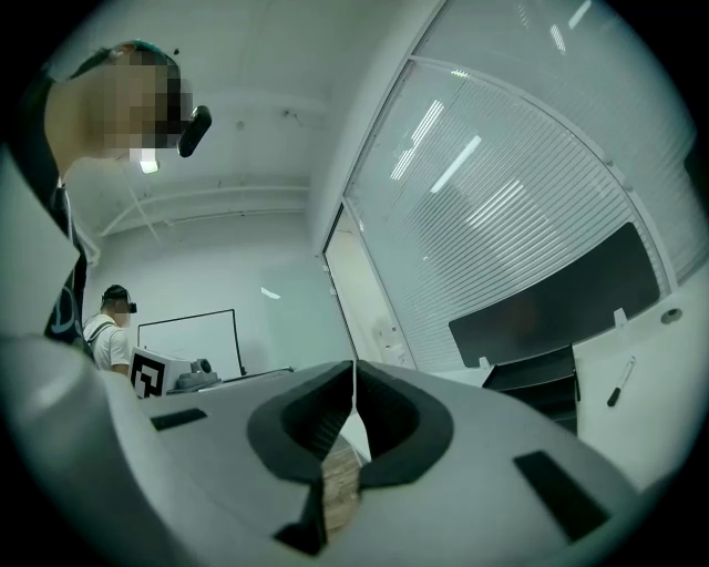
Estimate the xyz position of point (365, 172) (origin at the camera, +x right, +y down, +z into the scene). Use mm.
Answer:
(95, -860, 1196)

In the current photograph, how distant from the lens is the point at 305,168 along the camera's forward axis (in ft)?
7.225

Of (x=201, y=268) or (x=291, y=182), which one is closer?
(x=201, y=268)

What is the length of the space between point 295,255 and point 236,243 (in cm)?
87.5

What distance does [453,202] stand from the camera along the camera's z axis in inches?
25.54

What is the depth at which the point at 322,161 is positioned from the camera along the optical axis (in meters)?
1.801

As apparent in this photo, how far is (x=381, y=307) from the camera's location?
2.307 m

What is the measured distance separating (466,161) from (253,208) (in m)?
2.706

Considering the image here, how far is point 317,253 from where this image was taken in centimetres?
220.5

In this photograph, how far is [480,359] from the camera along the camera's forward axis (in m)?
0.568

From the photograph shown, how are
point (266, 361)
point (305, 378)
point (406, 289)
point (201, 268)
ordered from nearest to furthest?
1. point (305, 378)
2. point (406, 289)
3. point (266, 361)
4. point (201, 268)

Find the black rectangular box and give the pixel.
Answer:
(537, 381)

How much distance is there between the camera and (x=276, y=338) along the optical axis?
165.6 cm

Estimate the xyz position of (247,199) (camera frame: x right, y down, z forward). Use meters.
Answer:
(-1.616, -1.226, 2.166)

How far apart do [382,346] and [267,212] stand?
2660mm

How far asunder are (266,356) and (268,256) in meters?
1.254

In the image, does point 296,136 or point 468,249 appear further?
point 296,136

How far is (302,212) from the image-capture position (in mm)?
2601
